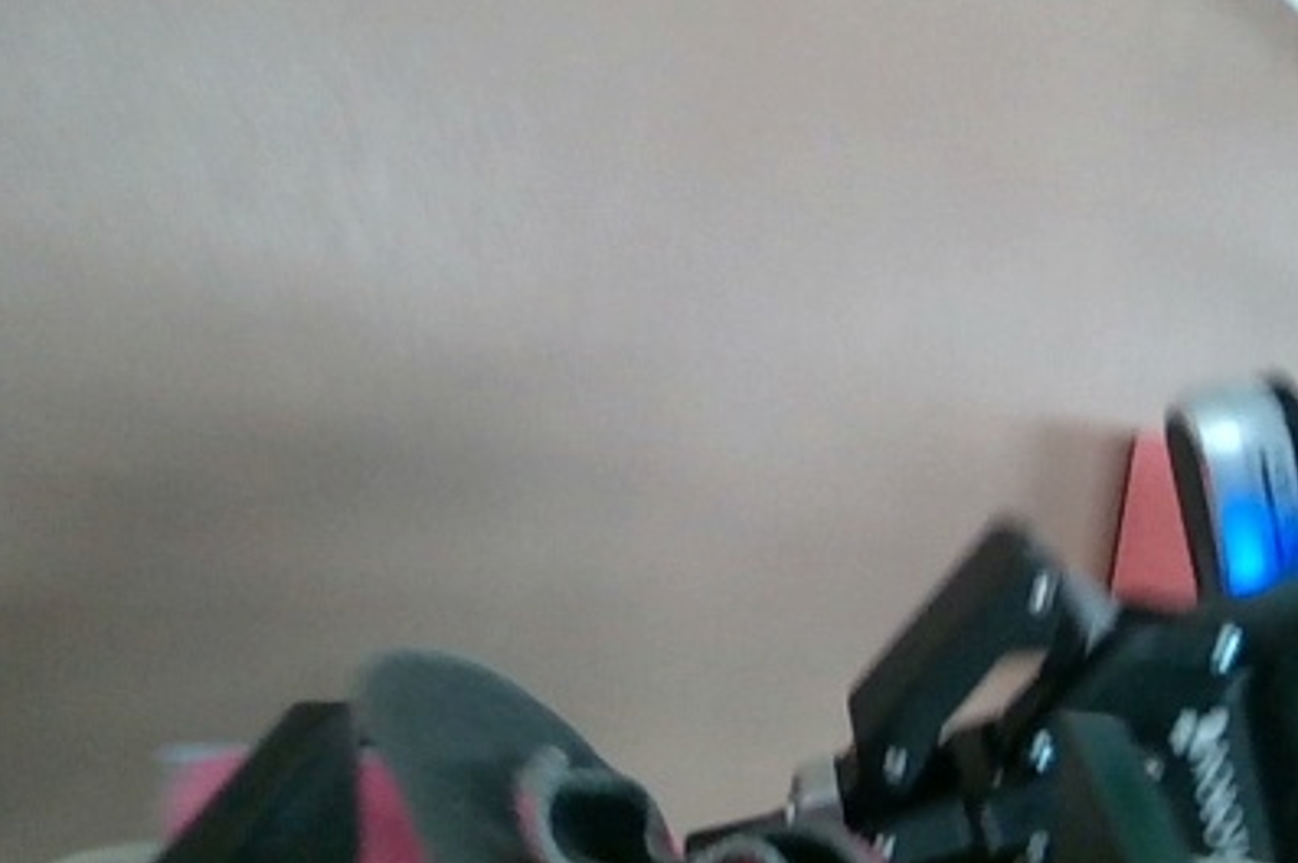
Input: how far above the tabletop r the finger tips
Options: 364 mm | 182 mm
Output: 364 mm
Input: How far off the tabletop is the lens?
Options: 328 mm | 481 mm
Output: 481 mm
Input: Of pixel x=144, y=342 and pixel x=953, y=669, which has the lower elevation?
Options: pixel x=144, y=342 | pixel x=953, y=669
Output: pixel x=144, y=342
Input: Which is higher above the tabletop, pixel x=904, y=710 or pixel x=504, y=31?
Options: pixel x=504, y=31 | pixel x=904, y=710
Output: pixel x=904, y=710
